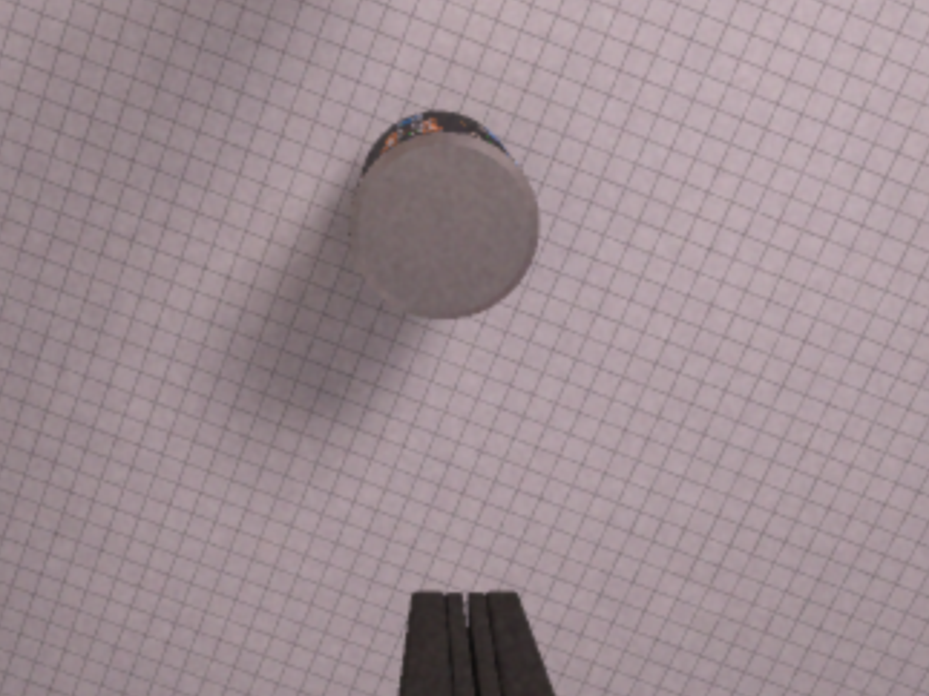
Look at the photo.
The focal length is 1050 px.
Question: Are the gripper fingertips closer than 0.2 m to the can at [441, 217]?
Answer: No.

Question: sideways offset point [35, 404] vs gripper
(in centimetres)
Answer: Estimate: 19.3 cm left.

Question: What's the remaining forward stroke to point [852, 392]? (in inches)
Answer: That'd be 14.4 in.

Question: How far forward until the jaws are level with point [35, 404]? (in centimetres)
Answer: 37.1 cm ahead.

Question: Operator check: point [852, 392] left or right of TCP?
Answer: Right.

